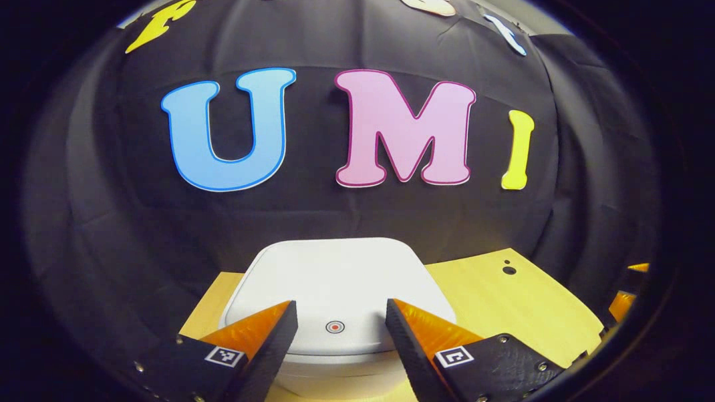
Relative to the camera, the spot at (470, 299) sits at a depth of 48.4 cm.
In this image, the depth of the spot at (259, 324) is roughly 9.5 cm.
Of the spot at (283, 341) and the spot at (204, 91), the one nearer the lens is the spot at (283, 341).
